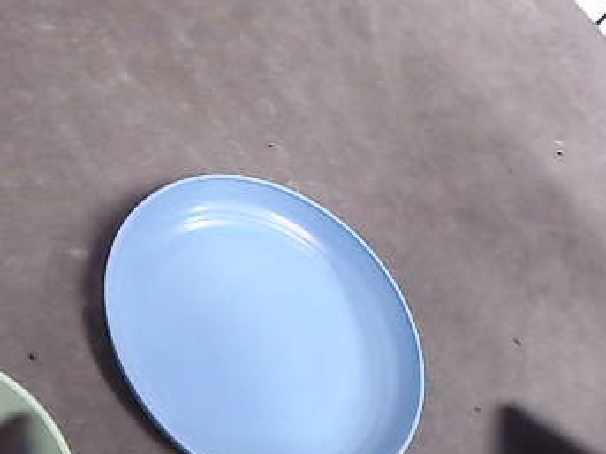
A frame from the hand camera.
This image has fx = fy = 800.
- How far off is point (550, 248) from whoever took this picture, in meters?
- 0.677 m.
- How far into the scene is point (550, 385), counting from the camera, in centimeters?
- 57.6 cm.
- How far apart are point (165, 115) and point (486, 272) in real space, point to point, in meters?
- 0.268 m.
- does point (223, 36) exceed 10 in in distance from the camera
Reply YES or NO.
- YES.
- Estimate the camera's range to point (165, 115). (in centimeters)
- 53.3 cm.
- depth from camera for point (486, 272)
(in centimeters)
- 61.3 cm.
